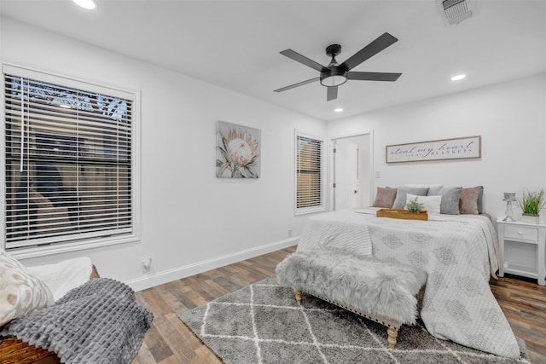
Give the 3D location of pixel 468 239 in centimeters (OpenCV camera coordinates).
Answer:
(152, 45, 185)

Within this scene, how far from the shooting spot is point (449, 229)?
81.8 inches

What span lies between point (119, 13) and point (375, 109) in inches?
154

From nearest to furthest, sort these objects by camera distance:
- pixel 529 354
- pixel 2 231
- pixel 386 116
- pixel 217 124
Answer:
pixel 529 354 → pixel 2 231 → pixel 217 124 → pixel 386 116

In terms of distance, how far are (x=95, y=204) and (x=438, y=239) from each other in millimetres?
3138

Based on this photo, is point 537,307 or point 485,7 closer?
point 485,7

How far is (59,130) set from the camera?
2.16m

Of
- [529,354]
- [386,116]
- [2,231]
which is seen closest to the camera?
[529,354]

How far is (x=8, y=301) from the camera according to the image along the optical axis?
771 millimetres

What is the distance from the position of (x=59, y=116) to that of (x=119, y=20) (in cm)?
102

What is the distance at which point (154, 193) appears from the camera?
2709 millimetres

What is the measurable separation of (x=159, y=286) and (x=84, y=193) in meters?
1.26

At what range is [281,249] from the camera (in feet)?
13.6

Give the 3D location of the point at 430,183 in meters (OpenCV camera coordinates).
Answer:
(2.45, 0.03, 3.71)

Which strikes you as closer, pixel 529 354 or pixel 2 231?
pixel 529 354

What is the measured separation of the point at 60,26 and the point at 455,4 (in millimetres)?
3150

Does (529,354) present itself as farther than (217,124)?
No

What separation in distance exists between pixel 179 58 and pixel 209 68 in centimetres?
35

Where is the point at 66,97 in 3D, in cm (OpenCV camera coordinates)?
(-191, -78, 221)

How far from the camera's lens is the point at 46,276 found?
1.43m

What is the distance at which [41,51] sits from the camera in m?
2.08

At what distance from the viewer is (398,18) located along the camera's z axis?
6.28ft

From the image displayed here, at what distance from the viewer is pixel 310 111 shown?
441 centimetres
